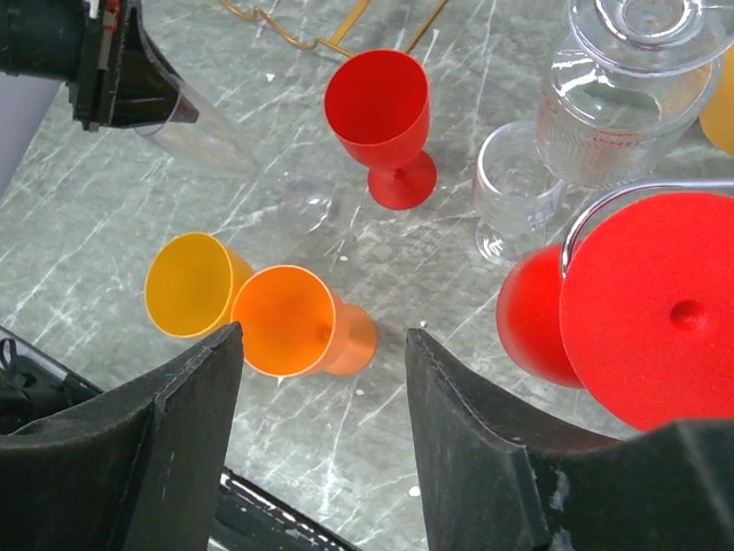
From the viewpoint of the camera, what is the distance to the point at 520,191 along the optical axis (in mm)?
351

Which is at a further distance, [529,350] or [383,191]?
[383,191]

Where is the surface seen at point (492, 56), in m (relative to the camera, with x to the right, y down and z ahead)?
(0.139, -0.242, 0.557)

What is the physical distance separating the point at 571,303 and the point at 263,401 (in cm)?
43.0

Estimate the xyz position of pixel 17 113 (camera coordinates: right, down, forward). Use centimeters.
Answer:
(-49.5, -23.0, 67.2)

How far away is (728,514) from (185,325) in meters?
0.42

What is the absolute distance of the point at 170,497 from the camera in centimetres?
8.5

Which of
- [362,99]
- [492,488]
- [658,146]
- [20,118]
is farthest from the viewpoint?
[20,118]

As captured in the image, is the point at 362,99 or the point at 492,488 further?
the point at 362,99

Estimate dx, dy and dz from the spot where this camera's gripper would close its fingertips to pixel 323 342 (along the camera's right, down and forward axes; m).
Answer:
(-0.028, 0.046, 0.324)

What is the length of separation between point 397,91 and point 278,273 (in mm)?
186

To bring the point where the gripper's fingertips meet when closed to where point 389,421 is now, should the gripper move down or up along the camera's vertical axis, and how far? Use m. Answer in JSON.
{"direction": "down", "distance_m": 0.127}

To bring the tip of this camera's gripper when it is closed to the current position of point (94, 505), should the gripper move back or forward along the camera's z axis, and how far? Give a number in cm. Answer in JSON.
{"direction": "back", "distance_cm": 9.0}

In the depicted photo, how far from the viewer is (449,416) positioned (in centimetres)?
8.7

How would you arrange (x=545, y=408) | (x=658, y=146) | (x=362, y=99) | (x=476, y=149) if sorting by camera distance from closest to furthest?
1. (x=658, y=146)
2. (x=362, y=99)
3. (x=545, y=408)
4. (x=476, y=149)

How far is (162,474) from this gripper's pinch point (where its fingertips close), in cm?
7.2

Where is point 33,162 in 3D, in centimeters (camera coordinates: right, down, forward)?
(-47.6, -16.1, 68.0)

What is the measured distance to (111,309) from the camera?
0.60m

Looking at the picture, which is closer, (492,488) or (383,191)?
(492,488)

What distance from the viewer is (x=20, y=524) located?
50 millimetres

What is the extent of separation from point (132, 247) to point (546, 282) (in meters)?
0.53

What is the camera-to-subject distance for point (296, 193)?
1.884 feet

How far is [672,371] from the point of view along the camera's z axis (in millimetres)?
154

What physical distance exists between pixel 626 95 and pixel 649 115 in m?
0.01

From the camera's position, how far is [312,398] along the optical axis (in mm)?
519

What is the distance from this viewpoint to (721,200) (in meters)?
0.15

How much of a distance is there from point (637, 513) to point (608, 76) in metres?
0.20
